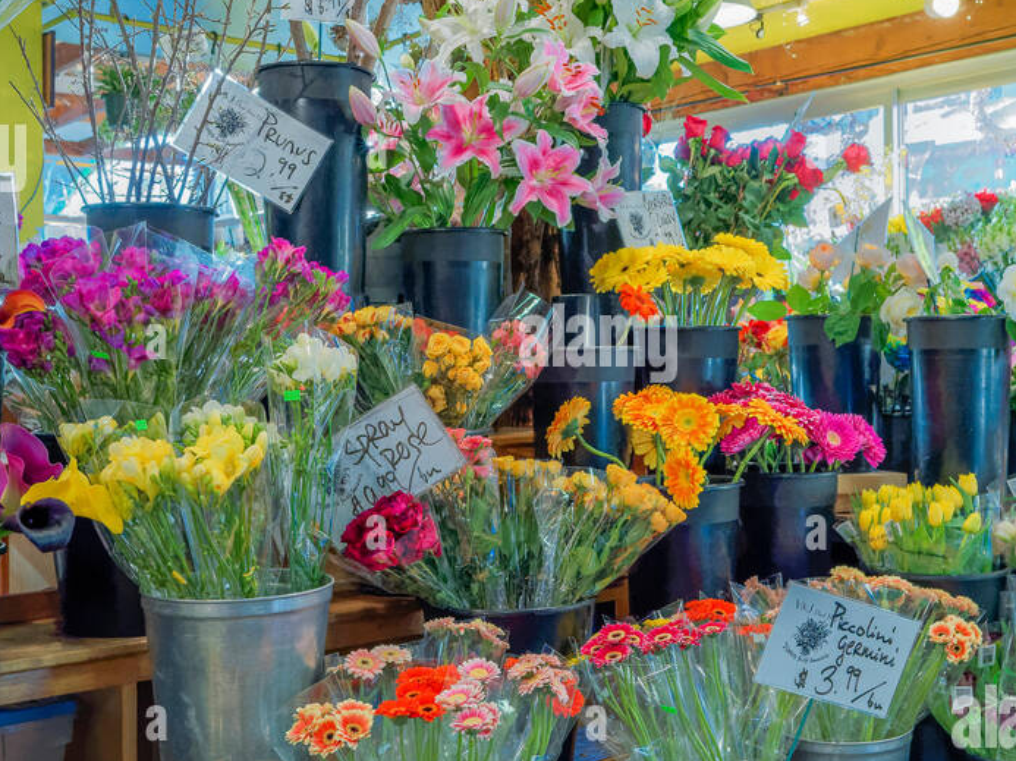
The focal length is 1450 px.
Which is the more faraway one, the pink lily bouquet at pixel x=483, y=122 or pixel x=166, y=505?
the pink lily bouquet at pixel x=483, y=122
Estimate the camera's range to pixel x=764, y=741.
~1.81 metres
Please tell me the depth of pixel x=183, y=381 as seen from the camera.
~1.64 metres
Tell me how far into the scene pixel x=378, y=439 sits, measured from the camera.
~1.77 metres
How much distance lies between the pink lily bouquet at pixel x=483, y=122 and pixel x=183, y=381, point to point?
~0.71 metres
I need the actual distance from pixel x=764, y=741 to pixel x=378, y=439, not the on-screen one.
~0.61 metres
